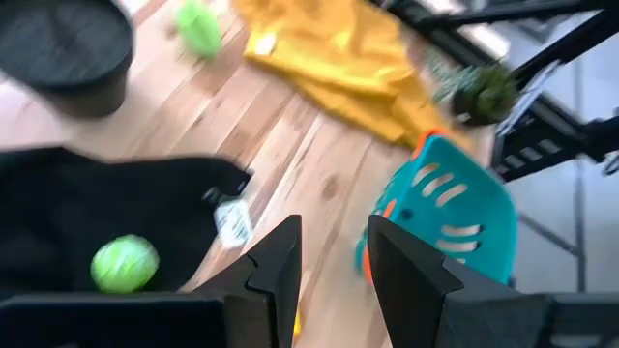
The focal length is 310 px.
hand lateral shift for the black cloth near (78, 201) - Left 0.241 m
the lime-green ball near (126, 260) vertical displacement from fingertip boresight, wrist camera - Down 0.111 m
range to the white tag near (233, 222) from gripper tips - 0.279 m
